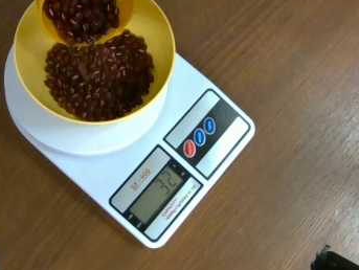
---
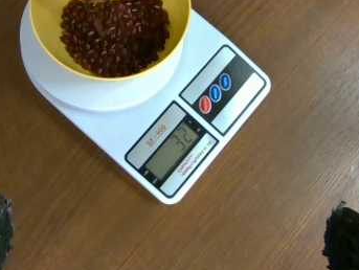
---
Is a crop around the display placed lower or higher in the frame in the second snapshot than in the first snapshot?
higher
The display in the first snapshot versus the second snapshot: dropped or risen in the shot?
dropped
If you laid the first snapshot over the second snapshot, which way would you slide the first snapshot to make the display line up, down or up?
up
